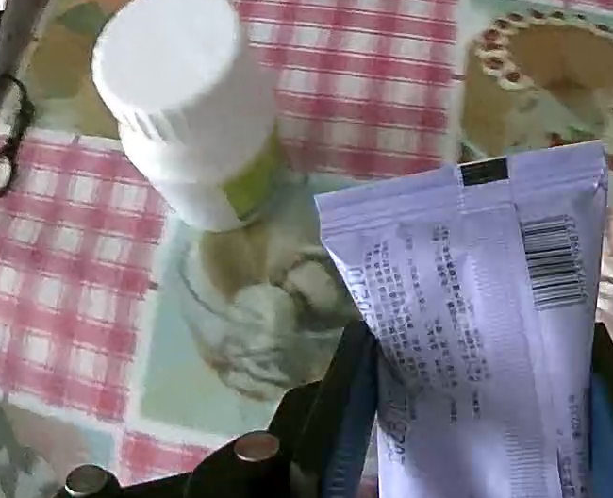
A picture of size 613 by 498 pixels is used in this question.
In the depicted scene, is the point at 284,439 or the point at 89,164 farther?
the point at 89,164

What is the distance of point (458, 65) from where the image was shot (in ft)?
0.886

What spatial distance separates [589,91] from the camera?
25.9 centimetres

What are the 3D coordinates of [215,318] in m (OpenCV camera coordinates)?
(-0.039, 0.029, 0.243)

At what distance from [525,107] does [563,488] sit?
209 millimetres

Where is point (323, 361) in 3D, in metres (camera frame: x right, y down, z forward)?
(0.006, 0.045, 0.232)

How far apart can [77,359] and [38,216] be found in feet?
0.240

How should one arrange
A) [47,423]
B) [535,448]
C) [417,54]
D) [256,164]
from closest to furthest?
[535,448], [256,164], [47,423], [417,54]

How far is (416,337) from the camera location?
115 millimetres

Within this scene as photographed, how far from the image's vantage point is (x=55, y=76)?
29.2cm

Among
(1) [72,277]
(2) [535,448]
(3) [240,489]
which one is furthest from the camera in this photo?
(1) [72,277]

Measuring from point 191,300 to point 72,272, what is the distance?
61mm

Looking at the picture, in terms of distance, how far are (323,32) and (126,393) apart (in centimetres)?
19.7

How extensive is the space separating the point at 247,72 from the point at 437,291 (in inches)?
3.97

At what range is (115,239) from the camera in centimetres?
25.9

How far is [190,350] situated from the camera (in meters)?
0.239

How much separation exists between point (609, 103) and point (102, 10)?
287 millimetres

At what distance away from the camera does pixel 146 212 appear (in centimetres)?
26.2

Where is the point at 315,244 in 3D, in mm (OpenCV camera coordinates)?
(4, -2, 250)

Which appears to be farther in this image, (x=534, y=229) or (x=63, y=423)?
(x=63, y=423)

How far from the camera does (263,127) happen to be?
0.666 ft

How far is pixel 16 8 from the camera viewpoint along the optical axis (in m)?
0.312

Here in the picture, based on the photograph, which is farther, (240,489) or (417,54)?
(417,54)
